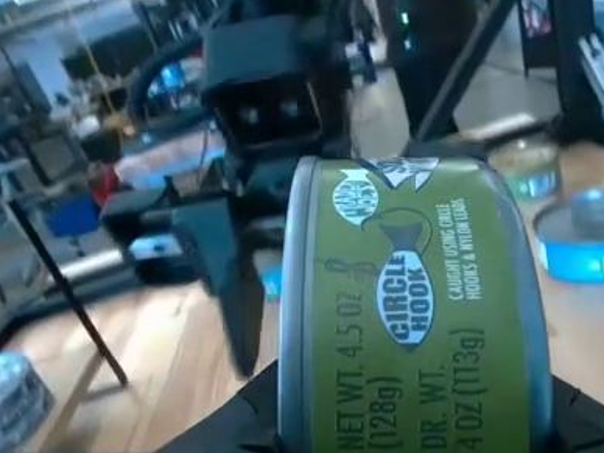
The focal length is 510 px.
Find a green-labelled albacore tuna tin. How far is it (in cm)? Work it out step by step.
Position in the image: (414, 385)
Endpoints: (280, 351), (545, 351)
Apparent size = 545 - 280 = 265 px
Physical size ~ 3.6 cm
Depth = focal length * physical size / apparent size = 510 * 3.6 / 265 = 6.9 cm
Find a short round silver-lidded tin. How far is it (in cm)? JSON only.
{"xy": [593, 229], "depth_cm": 36.8}
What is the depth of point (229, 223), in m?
0.223
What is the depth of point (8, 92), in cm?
347.2
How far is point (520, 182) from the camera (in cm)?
50.1
